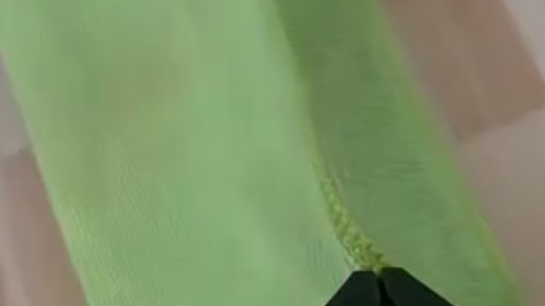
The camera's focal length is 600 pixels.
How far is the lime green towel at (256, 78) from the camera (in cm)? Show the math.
Actual size ~ 15.0 cm
Opposite edges: (36, 153), (389, 33)
Apparent size = sqrt((389 - 36)**2 + (153 - 33)**2) = 373 px
Depth = focal length * actual size / apparent size = 600 * 15.0 / 373 = 24.1 cm
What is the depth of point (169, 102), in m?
0.23
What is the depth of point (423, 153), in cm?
21.3
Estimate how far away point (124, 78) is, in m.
0.24
